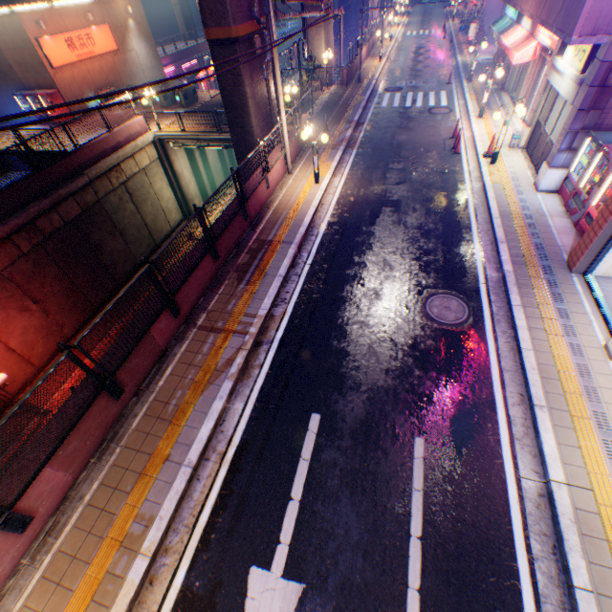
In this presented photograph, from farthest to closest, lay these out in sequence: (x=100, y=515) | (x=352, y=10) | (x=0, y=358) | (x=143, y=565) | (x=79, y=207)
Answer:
1. (x=352, y=10)
2. (x=79, y=207)
3. (x=0, y=358)
4. (x=100, y=515)
5. (x=143, y=565)

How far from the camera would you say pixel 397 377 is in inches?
276

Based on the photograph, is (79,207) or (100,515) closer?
(100,515)

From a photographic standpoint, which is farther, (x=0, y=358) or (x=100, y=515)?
(x=0, y=358)

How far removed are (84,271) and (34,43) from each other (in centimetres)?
1632

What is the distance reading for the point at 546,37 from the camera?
41.8 ft

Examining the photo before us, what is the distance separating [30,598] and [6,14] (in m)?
30.1

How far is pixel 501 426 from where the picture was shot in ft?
19.9

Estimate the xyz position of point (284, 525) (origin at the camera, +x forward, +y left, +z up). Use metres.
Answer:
(5.30, 0.37, -3.80)

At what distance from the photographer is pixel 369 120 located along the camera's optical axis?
1884cm

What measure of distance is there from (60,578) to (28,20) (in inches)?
1171

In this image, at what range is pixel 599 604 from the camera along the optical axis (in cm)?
420

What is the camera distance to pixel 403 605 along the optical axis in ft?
14.8

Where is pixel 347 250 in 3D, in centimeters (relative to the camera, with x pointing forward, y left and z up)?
(1034, -141, 189)

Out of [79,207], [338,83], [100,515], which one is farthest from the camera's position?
[338,83]

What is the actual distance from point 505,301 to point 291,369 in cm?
599

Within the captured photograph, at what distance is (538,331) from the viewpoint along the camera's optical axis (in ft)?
23.8

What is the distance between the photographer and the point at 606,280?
8141 mm

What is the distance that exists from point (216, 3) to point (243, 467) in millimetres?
15075

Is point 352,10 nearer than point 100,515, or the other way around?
point 100,515

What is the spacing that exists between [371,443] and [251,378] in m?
3.06

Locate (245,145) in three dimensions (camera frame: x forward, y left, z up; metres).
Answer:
(14.73, 2.92, 7.71)

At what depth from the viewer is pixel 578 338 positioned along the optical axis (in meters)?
7.02
